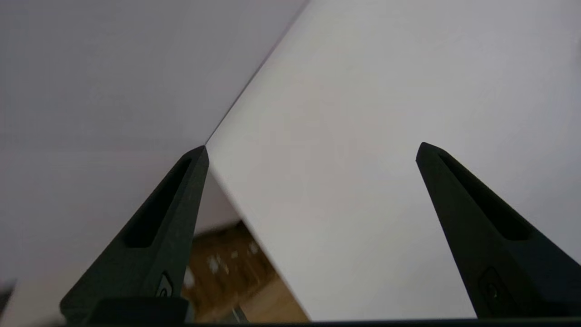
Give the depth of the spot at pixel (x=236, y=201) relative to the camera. I'd say 65.8 centimeters.
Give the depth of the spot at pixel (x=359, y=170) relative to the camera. I'd say 50.2 centimeters.
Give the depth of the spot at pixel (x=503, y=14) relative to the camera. I'd say 38.7 centimeters.
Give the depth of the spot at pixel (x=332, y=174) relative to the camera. I'd say 52.9 centimeters.
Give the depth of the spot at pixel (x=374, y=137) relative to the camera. I'd say 48.7 centimeters.
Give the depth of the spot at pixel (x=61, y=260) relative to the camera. I'd say 69.4 centimeters.
